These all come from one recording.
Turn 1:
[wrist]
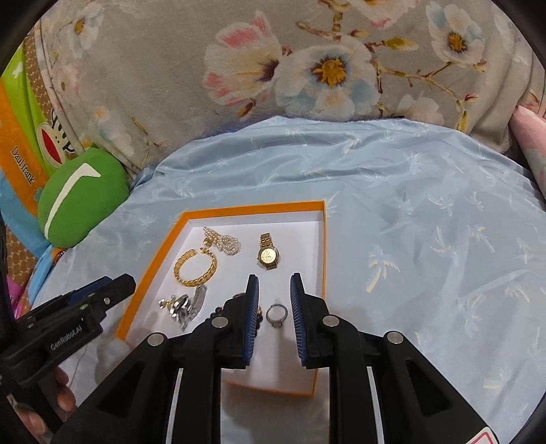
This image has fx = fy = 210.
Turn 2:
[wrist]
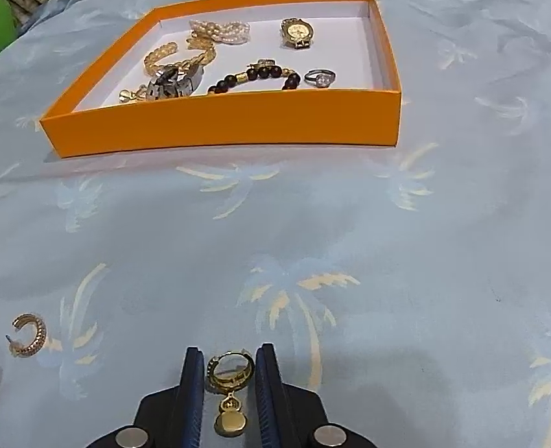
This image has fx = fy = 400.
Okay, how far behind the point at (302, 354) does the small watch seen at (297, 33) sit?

16.2cm.

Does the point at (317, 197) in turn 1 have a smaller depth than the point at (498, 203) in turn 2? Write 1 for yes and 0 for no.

0

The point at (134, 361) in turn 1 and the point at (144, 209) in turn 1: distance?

43.6cm.

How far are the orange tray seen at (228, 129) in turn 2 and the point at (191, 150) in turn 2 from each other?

2.4cm.

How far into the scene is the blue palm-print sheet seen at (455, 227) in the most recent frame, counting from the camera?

15.2cm.

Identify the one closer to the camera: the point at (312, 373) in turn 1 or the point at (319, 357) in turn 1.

The point at (319, 357) in turn 1.

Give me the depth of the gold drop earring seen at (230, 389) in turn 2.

11.8cm.

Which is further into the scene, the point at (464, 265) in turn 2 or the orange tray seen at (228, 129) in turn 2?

The orange tray seen at (228, 129) in turn 2.

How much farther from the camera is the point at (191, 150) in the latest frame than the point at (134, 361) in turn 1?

15.8cm.

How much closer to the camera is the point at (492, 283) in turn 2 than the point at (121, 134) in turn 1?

30.0cm.

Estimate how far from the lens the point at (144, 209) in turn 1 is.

40.4cm.

